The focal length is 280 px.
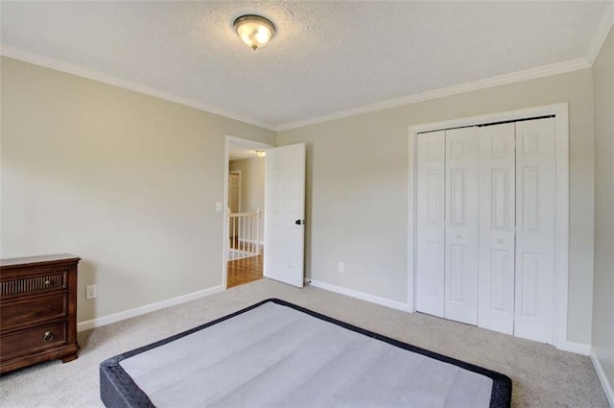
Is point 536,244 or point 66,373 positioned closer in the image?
point 66,373

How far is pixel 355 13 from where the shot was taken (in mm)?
1717

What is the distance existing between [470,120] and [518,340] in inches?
80.4

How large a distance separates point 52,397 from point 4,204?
4.83ft

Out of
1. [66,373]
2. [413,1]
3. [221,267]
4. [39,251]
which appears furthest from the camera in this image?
[221,267]

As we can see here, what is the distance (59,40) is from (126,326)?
94.7 inches

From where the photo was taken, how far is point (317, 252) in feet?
12.9

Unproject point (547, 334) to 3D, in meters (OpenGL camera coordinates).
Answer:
(2.06, -1.12, -2.39)

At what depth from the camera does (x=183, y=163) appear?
3205 millimetres

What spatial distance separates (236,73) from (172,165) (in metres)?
1.29

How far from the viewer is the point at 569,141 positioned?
226 cm

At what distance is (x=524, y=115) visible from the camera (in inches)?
96.2

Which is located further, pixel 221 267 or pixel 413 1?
pixel 221 267

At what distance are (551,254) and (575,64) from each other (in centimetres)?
156

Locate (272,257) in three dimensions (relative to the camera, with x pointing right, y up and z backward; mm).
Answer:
(-518, -818, -4234)

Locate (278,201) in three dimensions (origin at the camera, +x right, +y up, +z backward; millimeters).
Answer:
(-424, 43, -4164)

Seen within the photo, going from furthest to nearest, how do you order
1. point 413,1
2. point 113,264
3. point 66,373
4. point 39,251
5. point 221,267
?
point 221,267
point 113,264
point 39,251
point 66,373
point 413,1

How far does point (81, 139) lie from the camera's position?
8.16ft

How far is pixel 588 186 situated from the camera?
7.17ft

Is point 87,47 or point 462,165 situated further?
point 462,165

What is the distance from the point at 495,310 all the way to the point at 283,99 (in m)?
3.05

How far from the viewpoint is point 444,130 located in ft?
9.47

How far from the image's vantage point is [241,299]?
3.36m
